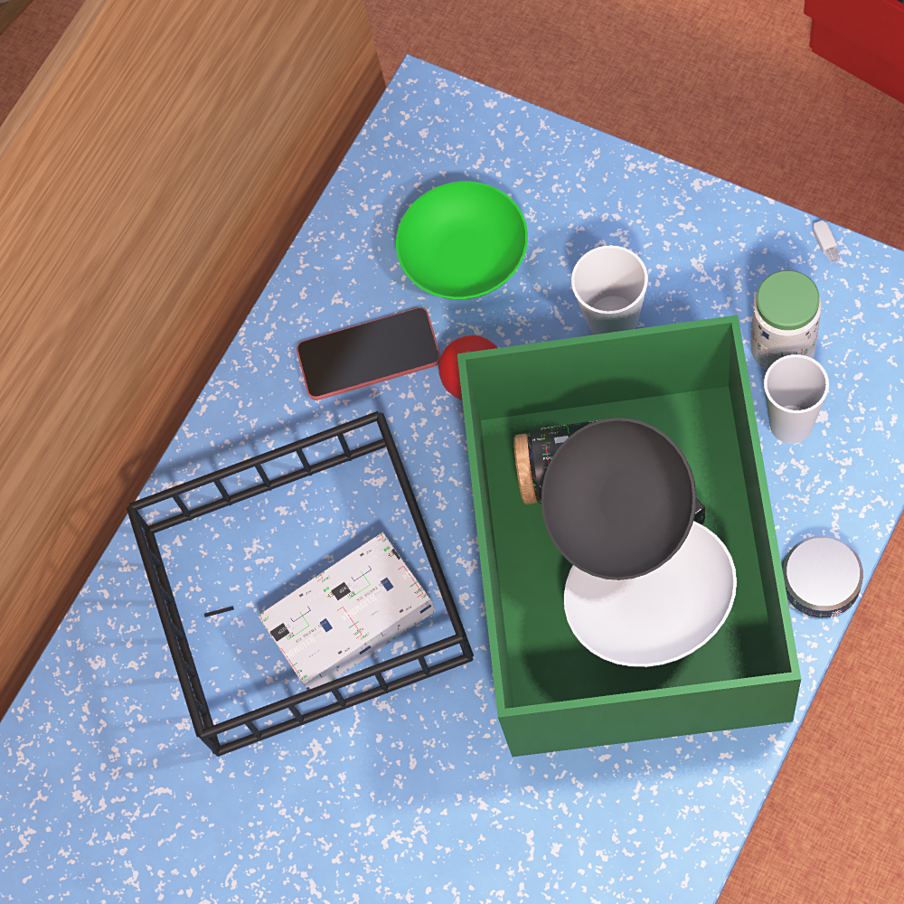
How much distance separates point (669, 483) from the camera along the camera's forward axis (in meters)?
2.042

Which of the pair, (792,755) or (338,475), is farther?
(792,755)

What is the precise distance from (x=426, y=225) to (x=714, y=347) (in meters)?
0.409

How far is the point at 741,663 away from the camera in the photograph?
6.906 ft

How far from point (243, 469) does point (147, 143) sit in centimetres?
37.1

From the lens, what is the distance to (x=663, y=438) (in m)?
2.017

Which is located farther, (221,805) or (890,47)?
(890,47)

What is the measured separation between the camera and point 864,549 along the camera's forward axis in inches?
84.27

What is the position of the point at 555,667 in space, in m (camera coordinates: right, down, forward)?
(0.112, 0.233, 2.127)

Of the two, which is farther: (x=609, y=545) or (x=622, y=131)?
(x=622, y=131)

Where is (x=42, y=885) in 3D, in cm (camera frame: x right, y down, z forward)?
(-43.9, 46.4, 210.3)

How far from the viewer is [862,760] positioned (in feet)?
9.616

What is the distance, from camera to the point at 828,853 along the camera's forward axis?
2.886 m

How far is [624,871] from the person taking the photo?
2.040 m

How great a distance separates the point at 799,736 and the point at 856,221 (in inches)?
34.66

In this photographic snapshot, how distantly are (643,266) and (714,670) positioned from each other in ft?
1.490

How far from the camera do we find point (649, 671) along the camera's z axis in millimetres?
2113
